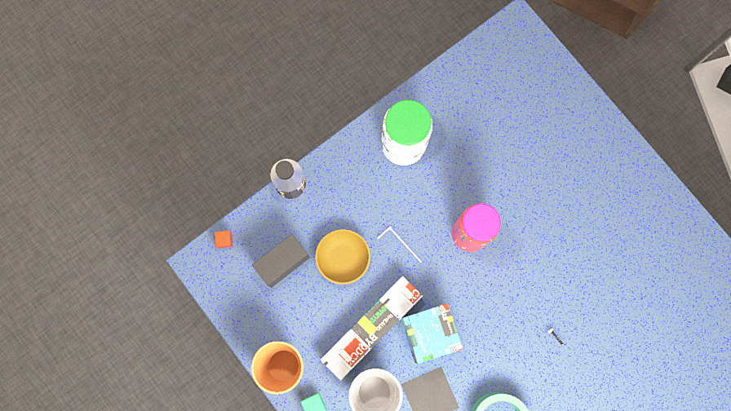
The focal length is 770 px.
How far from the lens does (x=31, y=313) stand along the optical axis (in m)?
2.08

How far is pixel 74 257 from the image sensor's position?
2111 mm

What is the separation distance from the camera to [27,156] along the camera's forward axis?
2159mm

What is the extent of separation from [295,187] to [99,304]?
102.5 centimetres

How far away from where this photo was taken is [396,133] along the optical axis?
1274 mm

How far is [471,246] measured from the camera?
1.31 metres

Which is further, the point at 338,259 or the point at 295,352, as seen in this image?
the point at 338,259

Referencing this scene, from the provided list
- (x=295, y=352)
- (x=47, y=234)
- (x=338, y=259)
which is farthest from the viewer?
(x=47, y=234)

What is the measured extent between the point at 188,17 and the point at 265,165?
498 mm

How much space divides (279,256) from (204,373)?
870 millimetres

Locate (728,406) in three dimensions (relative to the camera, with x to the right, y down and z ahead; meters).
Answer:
(0.633, 0.351, 1.344)

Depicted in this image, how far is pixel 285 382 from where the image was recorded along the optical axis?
4.336 feet

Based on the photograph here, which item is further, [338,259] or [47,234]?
[47,234]

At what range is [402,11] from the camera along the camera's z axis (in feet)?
7.36

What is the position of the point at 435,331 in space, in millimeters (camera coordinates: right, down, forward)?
(116, 210, 1286)

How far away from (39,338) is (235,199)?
64.0cm

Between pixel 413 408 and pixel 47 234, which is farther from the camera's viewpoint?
pixel 47 234

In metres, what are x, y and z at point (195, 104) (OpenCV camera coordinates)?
(-0.483, -0.286, 2.190)

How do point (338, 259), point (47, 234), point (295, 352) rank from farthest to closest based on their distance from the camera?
point (47, 234) → point (338, 259) → point (295, 352)

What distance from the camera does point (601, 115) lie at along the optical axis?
1.44 meters

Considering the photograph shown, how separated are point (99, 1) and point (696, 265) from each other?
1.76 metres

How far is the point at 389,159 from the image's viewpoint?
140.4 cm

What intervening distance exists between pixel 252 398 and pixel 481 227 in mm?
1051
